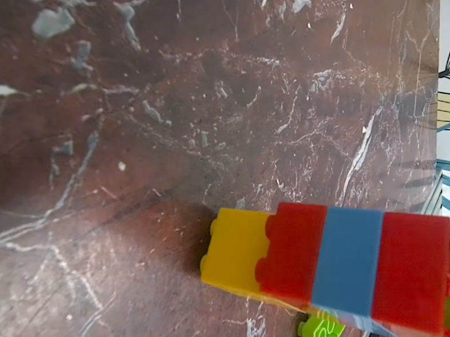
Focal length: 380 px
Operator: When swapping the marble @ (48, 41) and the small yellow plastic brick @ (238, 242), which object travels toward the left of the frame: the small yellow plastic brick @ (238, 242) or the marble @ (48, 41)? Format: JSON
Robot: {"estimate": "the small yellow plastic brick"}
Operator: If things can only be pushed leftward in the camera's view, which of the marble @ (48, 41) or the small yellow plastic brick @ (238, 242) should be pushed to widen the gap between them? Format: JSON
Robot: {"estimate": "the marble"}
